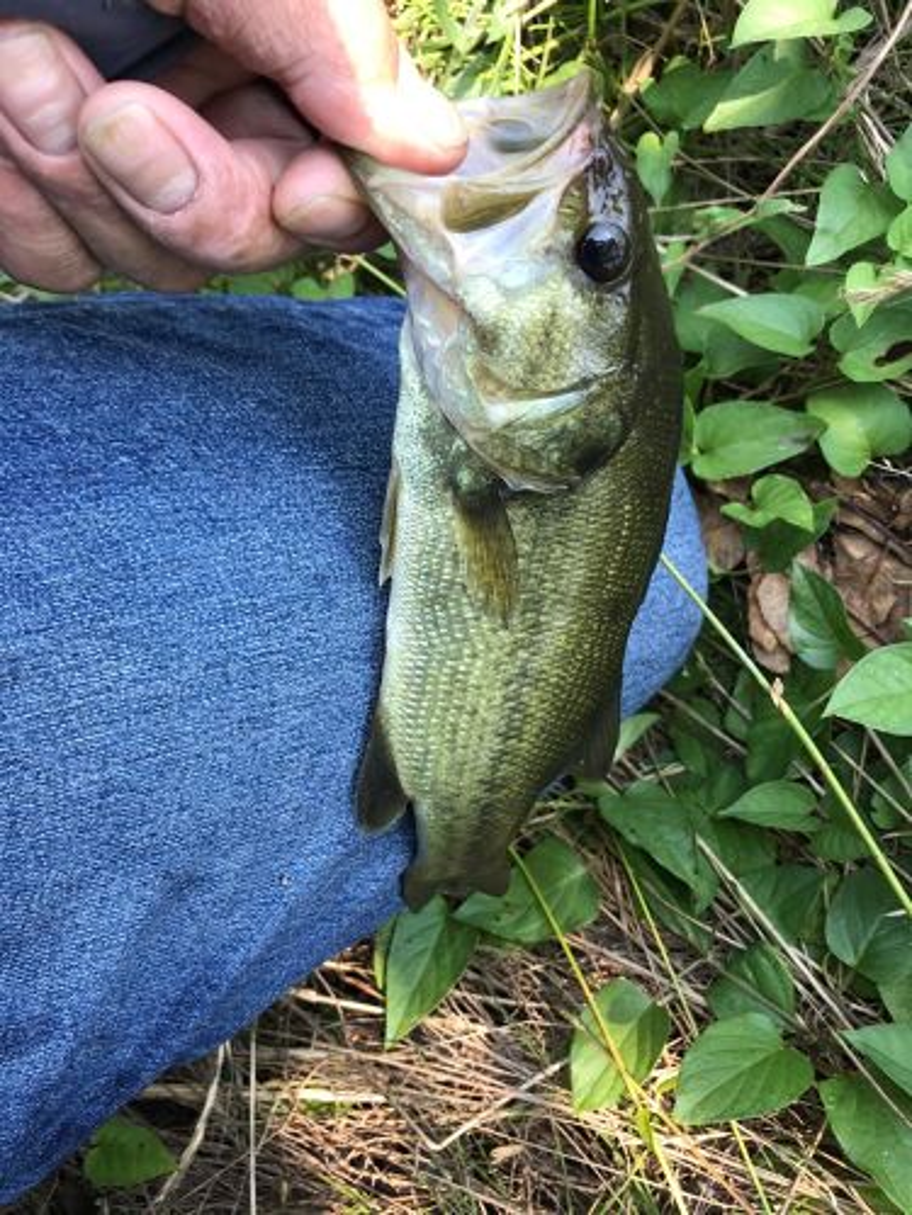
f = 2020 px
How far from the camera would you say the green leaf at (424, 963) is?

Estimated at 672mm.

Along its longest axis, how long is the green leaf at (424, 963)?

Maybe 51mm.

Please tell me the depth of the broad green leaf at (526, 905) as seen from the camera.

The broad green leaf at (526, 905) sits about 679mm away.

